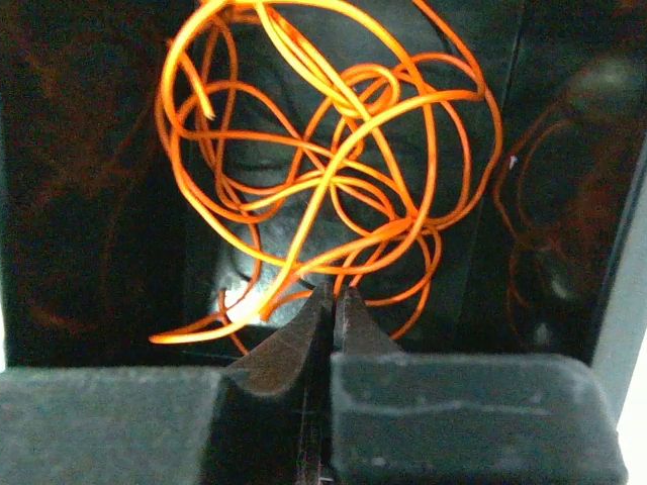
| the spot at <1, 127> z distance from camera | 75 millimeters |
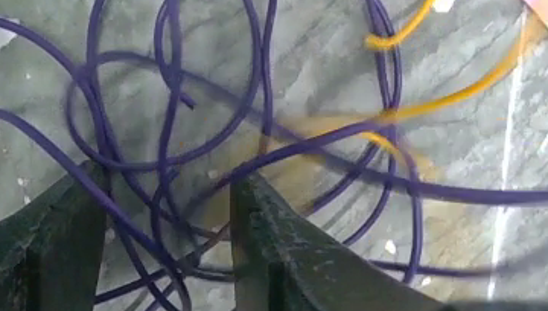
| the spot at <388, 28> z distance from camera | 171 millimeters |
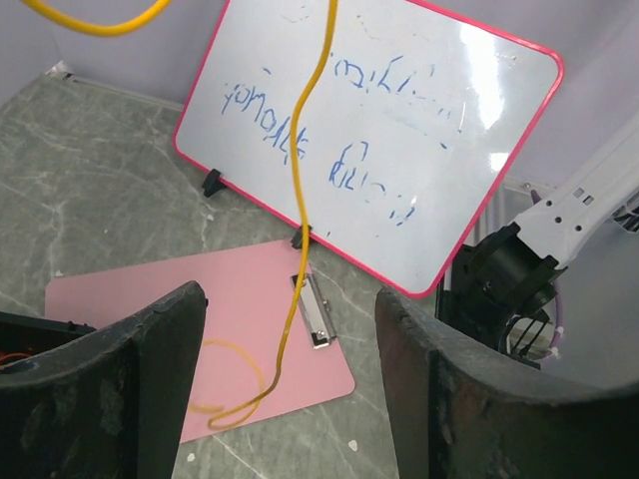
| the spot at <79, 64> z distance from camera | 758 millimeters |
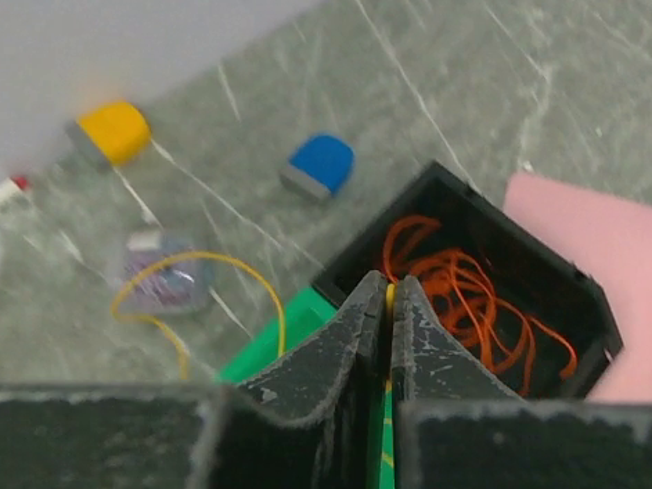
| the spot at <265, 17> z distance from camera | 537 millimeters |
